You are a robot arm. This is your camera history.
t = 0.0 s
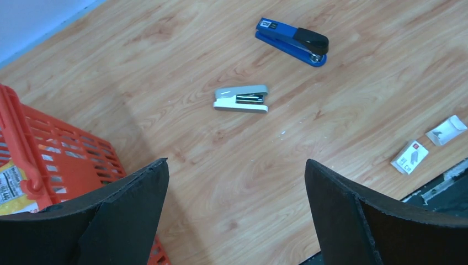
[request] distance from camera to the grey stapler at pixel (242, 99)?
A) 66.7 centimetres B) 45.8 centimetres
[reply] B
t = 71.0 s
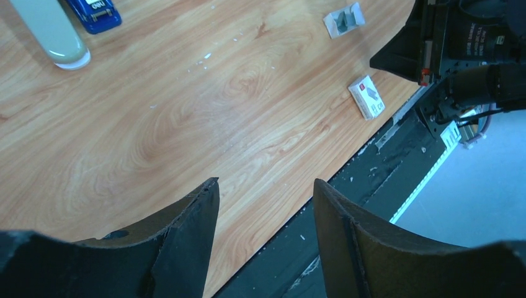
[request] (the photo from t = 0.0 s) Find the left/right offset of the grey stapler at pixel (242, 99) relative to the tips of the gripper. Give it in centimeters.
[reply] right 0.8 centimetres
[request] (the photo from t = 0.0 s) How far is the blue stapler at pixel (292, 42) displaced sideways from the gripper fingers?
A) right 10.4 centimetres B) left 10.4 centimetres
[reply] A
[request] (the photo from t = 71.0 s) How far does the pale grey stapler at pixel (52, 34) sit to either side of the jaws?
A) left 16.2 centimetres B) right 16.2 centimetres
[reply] A
